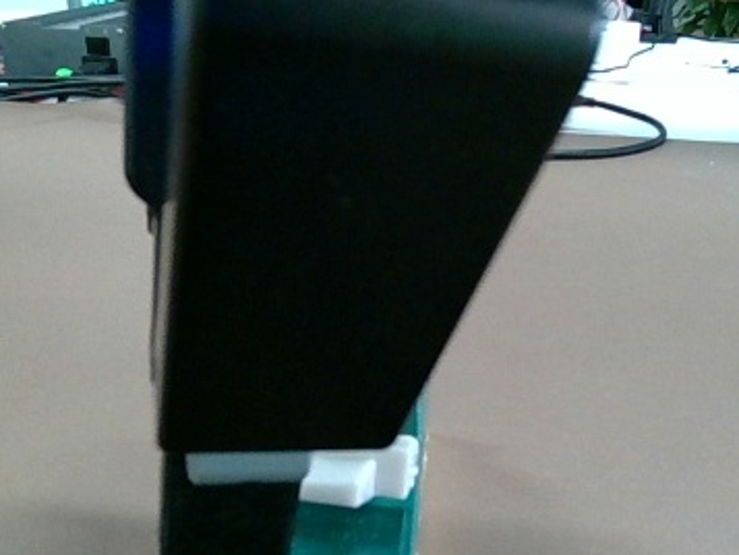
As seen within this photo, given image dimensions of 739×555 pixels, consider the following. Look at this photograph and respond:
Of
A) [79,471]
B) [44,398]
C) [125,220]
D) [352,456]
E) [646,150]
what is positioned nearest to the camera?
[352,456]

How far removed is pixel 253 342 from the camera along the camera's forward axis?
0.089m

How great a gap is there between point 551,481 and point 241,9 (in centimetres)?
19.0

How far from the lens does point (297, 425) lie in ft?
0.330

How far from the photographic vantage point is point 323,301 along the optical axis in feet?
0.285

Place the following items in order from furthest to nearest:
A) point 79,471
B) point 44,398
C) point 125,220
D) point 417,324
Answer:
1. point 125,220
2. point 44,398
3. point 79,471
4. point 417,324

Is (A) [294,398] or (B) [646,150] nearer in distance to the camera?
(A) [294,398]

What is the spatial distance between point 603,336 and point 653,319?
2.9 centimetres

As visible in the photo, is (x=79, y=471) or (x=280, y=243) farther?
(x=79, y=471)

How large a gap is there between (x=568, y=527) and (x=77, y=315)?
205 mm

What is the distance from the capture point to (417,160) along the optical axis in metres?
0.076

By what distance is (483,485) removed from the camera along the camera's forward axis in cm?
22.3

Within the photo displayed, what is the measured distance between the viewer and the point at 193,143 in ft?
0.233

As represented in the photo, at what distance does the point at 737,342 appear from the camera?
1.009ft

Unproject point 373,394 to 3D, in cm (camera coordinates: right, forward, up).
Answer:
(0.0, 9.9, -1.5)

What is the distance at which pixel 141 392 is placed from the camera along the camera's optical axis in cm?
26.3

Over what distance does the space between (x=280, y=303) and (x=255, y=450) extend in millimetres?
26

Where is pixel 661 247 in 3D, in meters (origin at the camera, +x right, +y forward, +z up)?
(0.142, 0.396, 0.014)

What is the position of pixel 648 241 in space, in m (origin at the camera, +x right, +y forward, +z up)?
(0.139, 0.405, 0.017)

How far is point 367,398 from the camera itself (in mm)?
99

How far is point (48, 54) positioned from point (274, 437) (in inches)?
27.40

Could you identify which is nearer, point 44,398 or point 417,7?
point 417,7
